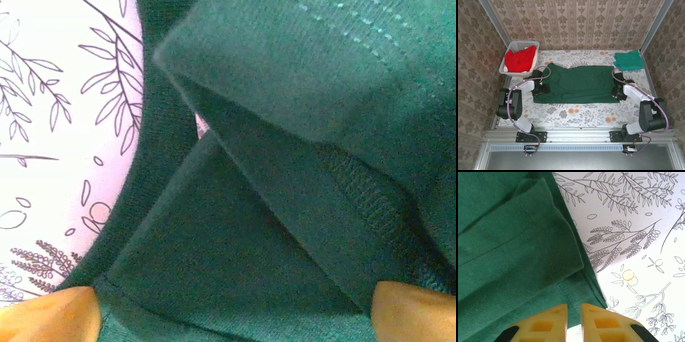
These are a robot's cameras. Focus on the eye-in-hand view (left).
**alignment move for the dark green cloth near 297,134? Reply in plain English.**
The end effector points straight at the dark green cloth near 297,134 after shifting 1.5 cm to the right and 4.3 cm up.

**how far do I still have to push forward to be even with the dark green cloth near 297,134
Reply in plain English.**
Only counting the approach direction, the dark green cloth near 297,134 is forward of the fingertip plane by 0.9 cm.

